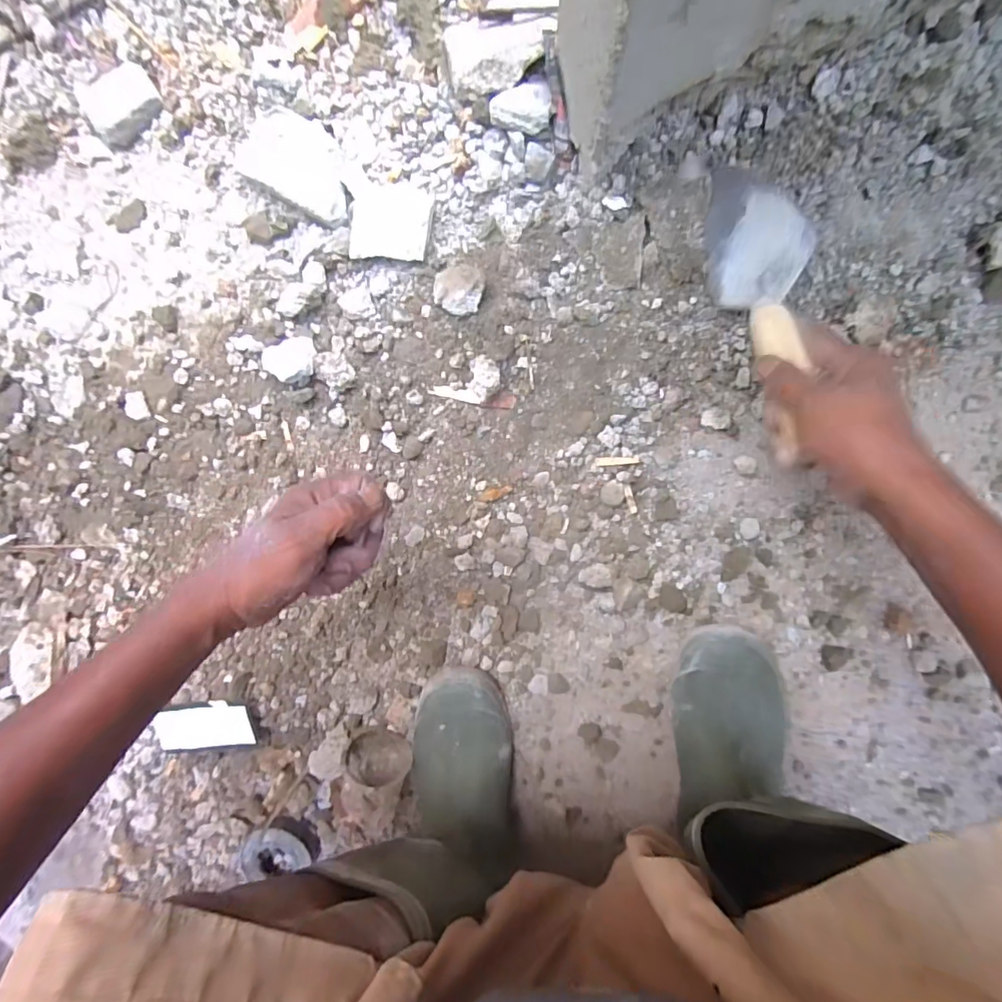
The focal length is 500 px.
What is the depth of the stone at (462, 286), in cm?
49.1
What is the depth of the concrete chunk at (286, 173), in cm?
50.1
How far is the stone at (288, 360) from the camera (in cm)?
52.1
